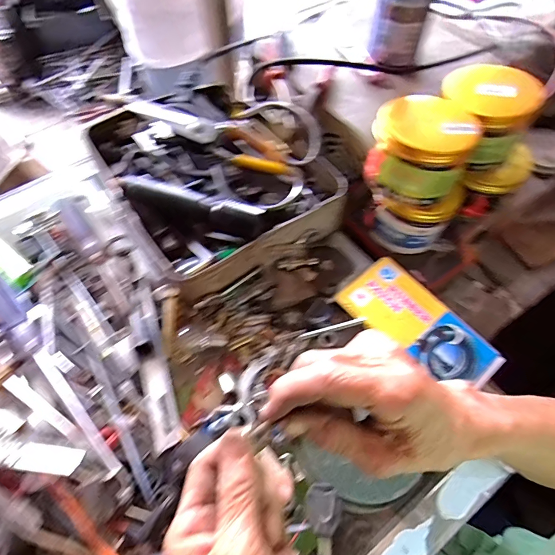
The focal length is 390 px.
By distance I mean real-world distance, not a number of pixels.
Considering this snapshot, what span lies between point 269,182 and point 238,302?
0.130 metres

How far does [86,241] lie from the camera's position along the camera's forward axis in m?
0.404

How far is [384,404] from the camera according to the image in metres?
0.194

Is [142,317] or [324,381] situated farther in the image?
[142,317]

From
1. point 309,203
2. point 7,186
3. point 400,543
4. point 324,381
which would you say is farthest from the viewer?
point 7,186

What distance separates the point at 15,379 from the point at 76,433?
68mm

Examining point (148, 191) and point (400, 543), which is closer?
point (400, 543)

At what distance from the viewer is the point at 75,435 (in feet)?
0.973

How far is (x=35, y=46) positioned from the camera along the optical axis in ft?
6.204

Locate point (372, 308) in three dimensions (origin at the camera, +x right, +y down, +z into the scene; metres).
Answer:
(0.089, 0.029, 0.366)

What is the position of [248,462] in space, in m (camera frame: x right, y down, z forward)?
(-0.016, 0.100, 0.211)

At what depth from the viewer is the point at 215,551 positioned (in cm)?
19.0

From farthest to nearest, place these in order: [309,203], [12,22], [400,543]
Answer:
[12,22], [309,203], [400,543]

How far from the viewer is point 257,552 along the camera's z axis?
0.190 meters

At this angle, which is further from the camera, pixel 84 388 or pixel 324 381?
pixel 84 388

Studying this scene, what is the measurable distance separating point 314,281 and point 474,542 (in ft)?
0.993

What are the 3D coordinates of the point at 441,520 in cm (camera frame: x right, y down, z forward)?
(12.8, 19.0, 30.3)

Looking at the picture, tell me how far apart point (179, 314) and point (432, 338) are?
23.6cm

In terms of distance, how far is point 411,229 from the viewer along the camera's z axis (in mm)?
390

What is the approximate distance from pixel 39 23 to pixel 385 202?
2226 mm

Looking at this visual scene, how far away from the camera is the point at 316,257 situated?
0.400 metres

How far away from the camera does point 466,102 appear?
0.382 meters

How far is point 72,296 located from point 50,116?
1.976 meters
